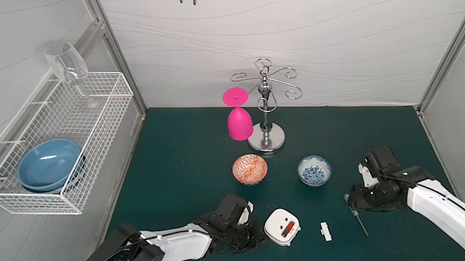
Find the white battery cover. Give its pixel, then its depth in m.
(325, 231), 0.903 m
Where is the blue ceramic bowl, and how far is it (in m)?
(45, 164), 0.626 m
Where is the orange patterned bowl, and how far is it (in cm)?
(251, 168), 102.3 cm
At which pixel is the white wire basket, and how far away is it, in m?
(51, 154), 0.632 m
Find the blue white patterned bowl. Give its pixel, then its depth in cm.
(313, 170), 102.4 cm
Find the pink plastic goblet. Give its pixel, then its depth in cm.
(240, 121), 92.4 cm
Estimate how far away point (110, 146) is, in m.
0.70
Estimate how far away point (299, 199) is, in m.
0.96
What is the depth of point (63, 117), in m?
0.75
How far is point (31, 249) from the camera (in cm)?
68.3
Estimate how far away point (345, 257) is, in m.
0.85
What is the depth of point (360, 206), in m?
0.76
